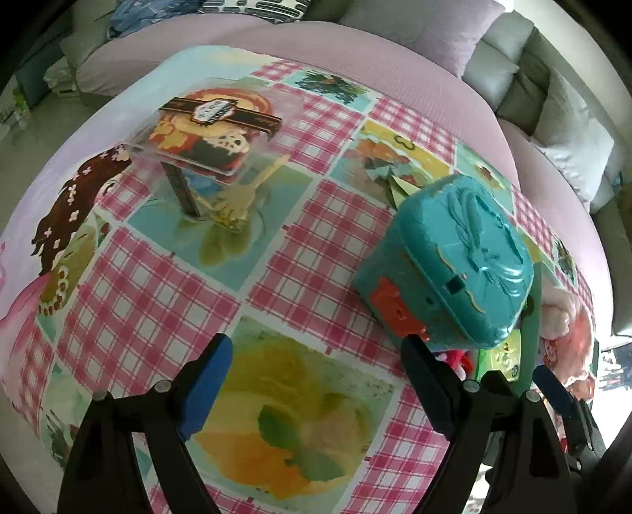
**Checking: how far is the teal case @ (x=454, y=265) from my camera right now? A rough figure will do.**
8 cm

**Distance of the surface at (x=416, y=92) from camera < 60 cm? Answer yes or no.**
yes

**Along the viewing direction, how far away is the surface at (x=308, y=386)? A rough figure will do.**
14 cm

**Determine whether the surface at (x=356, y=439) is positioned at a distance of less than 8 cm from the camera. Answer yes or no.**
no

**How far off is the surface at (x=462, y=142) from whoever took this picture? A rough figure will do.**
27 cm

